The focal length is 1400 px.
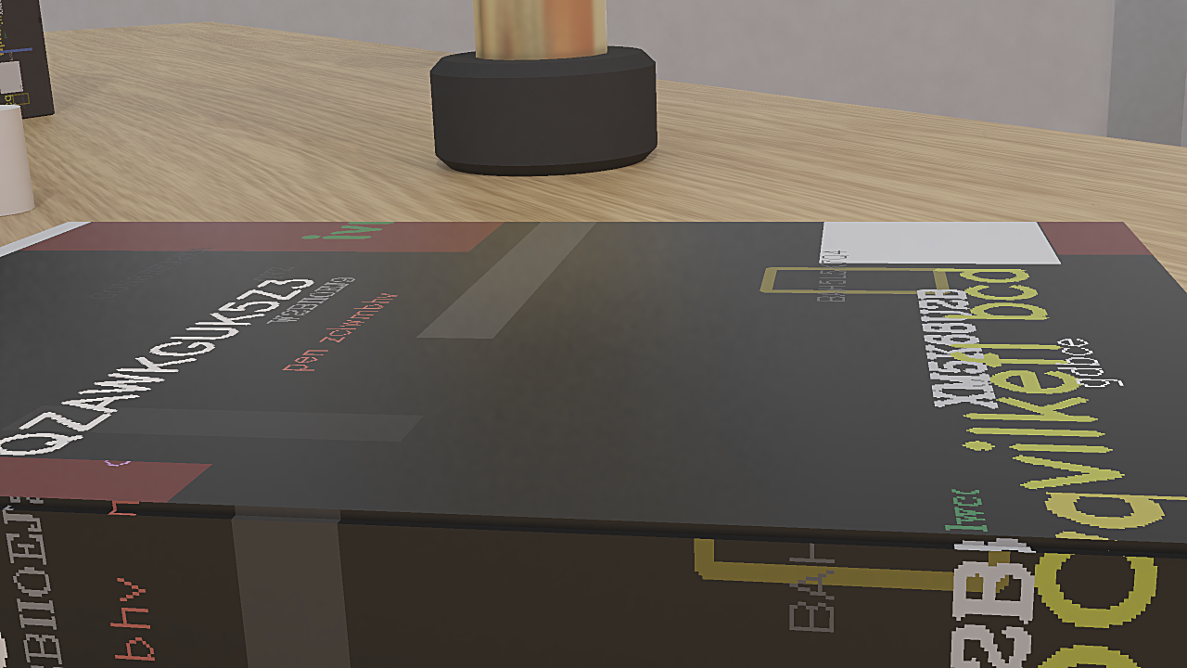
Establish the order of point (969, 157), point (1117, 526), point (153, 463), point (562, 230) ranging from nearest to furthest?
1. point (1117, 526)
2. point (153, 463)
3. point (562, 230)
4. point (969, 157)

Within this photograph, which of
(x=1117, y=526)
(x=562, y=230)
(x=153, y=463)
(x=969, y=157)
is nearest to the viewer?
(x=1117, y=526)

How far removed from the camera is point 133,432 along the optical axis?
15.4 cm

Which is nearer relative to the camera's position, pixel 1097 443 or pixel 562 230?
pixel 1097 443

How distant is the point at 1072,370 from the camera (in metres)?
0.164

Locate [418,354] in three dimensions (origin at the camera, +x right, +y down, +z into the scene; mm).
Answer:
(-22, 3, 180)

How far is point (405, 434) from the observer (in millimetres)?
151

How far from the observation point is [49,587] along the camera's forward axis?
13.8 centimetres

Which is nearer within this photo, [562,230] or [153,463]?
[153,463]

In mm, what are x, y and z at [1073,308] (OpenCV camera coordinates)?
(65, -3, 190)

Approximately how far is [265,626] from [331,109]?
528 mm

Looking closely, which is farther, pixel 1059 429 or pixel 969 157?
pixel 969 157

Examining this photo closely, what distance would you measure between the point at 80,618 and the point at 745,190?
0.288 metres

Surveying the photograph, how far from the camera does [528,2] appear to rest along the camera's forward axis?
1.431 ft

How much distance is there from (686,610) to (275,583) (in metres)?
0.039

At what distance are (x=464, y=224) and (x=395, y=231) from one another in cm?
1.3

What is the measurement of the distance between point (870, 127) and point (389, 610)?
0.417 meters

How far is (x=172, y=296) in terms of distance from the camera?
215mm

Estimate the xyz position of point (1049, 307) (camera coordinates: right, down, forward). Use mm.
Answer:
(62, -4, 191)

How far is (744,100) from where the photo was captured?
615mm

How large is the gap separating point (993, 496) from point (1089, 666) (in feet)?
0.055

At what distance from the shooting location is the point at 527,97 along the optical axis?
1.407 ft

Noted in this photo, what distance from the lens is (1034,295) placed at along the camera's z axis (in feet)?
0.646
